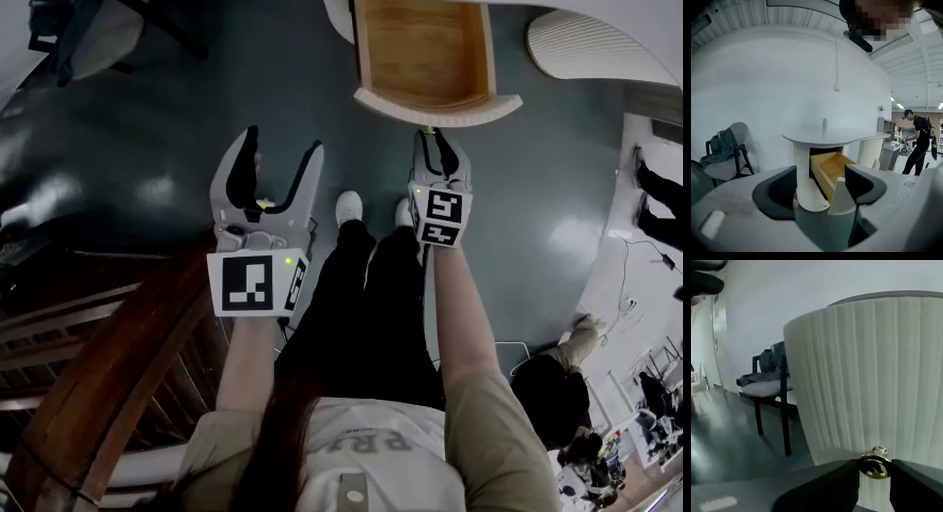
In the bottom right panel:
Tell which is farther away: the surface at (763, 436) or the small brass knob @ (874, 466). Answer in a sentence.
Given the surface at (763, 436) and the small brass knob @ (874, 466), the farther one from the lens is the surface at (763, 436).

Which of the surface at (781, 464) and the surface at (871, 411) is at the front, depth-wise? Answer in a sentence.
Weighing the surface at (781, 464) against the surface at (871, 411) for camera distance, the nearer is the surface at (871, 411).

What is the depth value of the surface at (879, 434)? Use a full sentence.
The distance from the camera to the surface at (879, 434) comes out to 4.0 in.

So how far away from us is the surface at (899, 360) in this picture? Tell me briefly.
The depth at the surface at (899, 360) is 3.4 in.

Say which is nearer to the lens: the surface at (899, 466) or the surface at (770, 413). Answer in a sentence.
Checking the surface at (899, 466) against the surface at (770, 413), the one with less depth is the surface at (899, 466).

